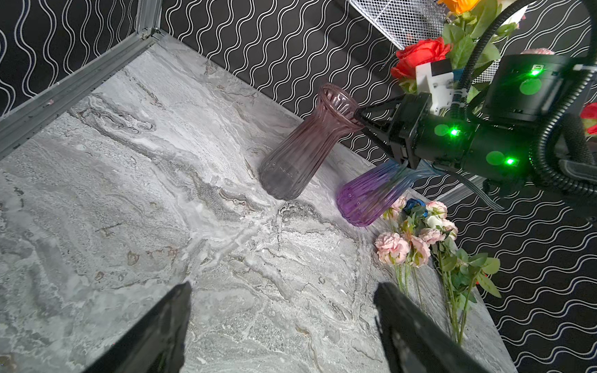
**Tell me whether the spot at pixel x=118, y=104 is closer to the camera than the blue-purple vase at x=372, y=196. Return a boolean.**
true

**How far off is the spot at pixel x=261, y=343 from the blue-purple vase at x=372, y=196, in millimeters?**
352 mm

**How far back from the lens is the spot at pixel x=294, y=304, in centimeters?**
37.3 cm

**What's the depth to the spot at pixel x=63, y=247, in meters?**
0.244 m

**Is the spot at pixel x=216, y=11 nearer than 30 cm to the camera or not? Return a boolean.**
false

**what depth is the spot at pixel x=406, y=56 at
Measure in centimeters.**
35.6 cm

